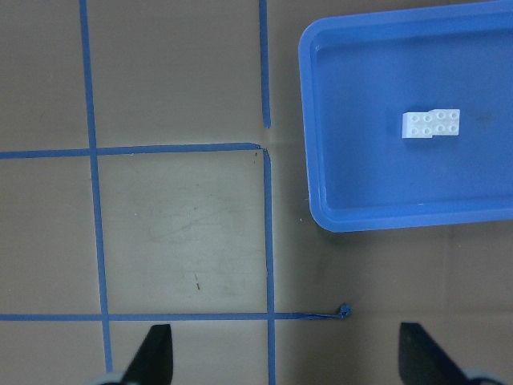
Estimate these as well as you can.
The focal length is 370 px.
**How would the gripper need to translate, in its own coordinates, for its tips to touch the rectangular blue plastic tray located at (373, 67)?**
Approximately 13.3 cm to the right, 18.3 cm up and 34.6 cm forward.

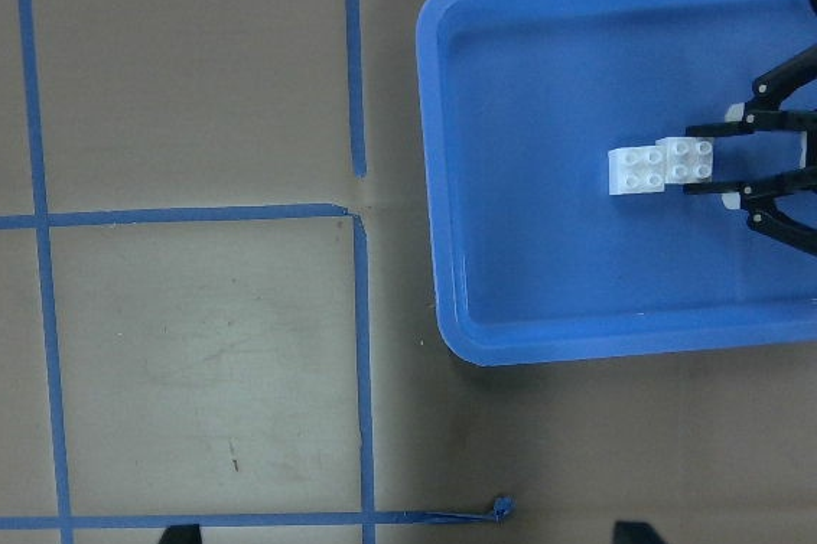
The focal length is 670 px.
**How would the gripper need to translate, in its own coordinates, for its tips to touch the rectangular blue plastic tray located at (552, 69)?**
Approximately 12.3 cm to the right, 17.7 cm up and 34.1 cm forward.

